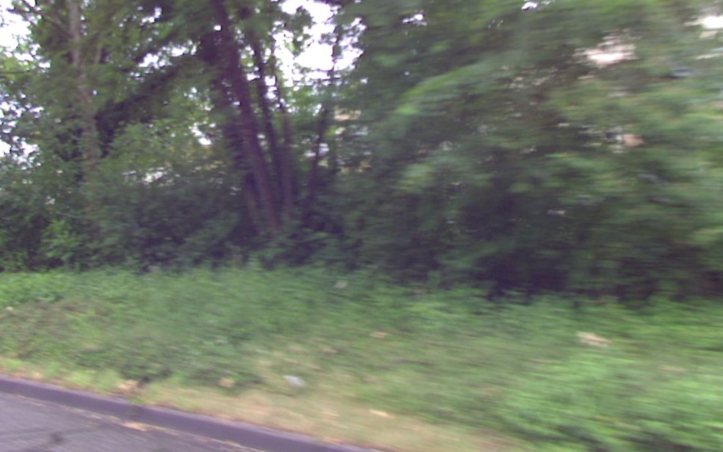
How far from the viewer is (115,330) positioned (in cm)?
874

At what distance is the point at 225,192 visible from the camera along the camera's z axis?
12694 millimetres

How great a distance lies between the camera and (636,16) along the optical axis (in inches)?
305

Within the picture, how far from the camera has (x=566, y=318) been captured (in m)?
7.21

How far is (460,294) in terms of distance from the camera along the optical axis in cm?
922

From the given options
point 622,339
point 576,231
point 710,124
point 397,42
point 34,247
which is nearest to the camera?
point 710,124

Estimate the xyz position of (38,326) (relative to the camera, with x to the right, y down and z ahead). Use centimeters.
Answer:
(-395, 120, 920)

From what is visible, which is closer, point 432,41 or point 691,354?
point 691,354

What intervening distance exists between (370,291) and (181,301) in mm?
2349

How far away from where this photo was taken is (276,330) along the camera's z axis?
26.1 feet

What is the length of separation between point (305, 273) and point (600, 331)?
5.53 meters

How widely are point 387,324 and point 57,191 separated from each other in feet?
40.0

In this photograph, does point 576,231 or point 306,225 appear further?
point 306,225

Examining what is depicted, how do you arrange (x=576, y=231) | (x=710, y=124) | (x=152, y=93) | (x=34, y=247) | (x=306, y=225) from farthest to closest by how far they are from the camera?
(x=152, y=93) > (x=34, y=247) > (x=306, y=225) > (x=576, y=231) > (x=710, y=124)

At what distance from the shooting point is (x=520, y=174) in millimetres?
7643

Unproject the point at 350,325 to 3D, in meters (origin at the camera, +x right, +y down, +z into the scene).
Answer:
(-0.14, 0.95, 7.77)

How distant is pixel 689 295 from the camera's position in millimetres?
7876

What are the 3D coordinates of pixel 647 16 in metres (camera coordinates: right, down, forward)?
(2.51, -1.82, 7.41)

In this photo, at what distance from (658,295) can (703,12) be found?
287 centimetres

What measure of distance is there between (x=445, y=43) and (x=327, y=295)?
3.27 meters

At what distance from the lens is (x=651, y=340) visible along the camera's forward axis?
22.4 ft

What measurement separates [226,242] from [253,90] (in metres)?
2.51

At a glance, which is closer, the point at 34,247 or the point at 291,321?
the point at 291,321
